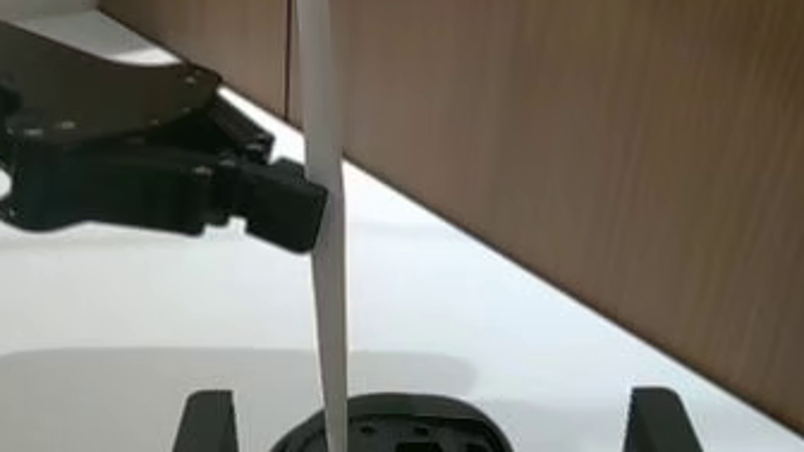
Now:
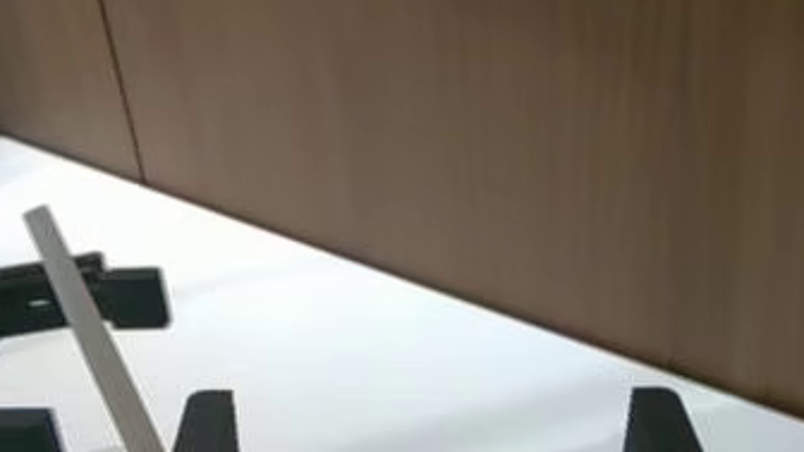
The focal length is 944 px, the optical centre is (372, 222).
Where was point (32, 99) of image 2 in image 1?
[197, 14]
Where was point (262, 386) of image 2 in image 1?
[372, 336]
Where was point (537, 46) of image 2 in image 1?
[719, 65]
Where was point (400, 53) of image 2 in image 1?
[575, 45]
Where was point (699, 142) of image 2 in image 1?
out of view
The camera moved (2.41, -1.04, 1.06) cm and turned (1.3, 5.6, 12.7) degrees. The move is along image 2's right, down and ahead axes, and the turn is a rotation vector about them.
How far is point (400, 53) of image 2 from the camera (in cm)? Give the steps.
Match in image 1: (575, 45)
Lens distortion: small
Corrected for the turn = (575, 45) rotated by (-1.3, -5.6, -12.7) degrees = (440, 40)
Parallax in x = 440 - 400 = 40 px
Pixels from centre = 440 - 372 = 68 px
Depth = (focal length × move right - pixels from centre × move ahead) / parallax = (944 × 2.41 - 68 × 1.06) / 40 = (2275.04 - 72.08) / 40 = 2202.96 / 40 = 55.1 cm
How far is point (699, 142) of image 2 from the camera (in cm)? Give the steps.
Match in image 1: out of view, so can't triangulate
Estimated depth ≈ 44.1 cm
